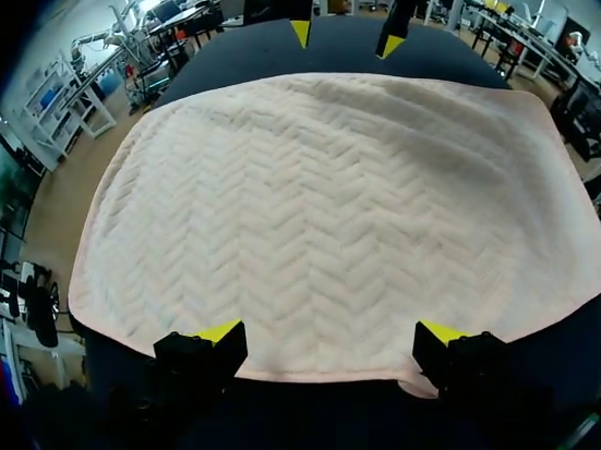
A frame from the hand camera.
The picture puts the point at (316,271) at a depth of 16 centimeters.
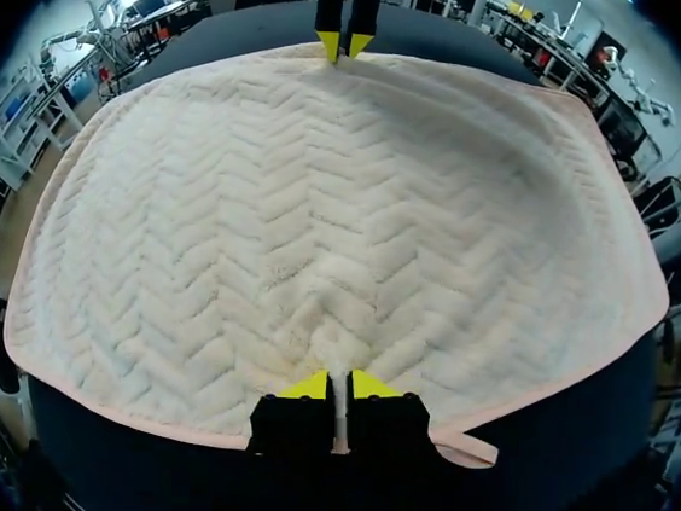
The picture puts the point at (214,284) at a depth of 11 centimeters.
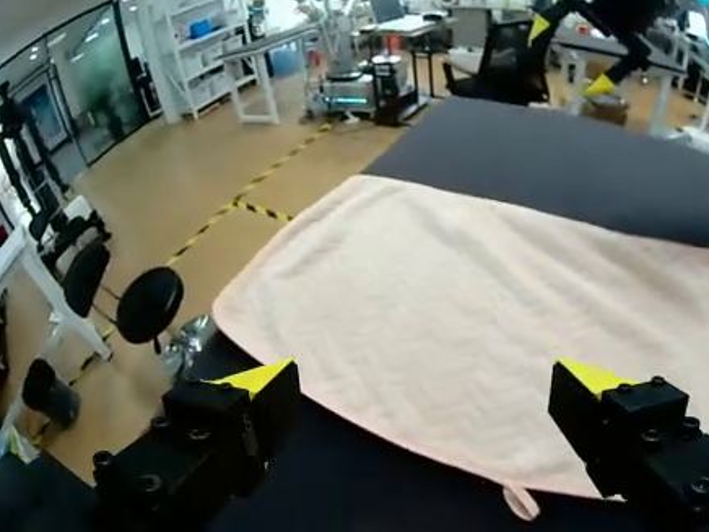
The picture puts the point at (142,186) at a depth of 225 centimeters.
